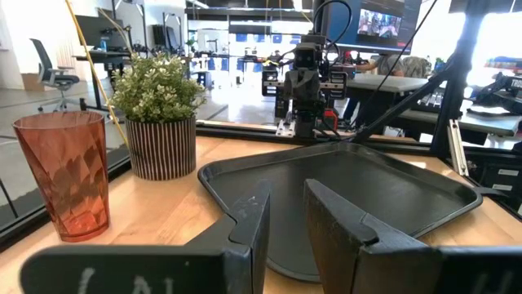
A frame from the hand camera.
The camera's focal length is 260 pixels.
Query: Is the cup left or right of the gripper, and by how much?
(A) right 24 centimetres
(B) left 24 centimetres
Result: B
Query: How far from the camera would you say the cup is?
(A) 17 centimetres
(B) 29 centimetres
Result: B
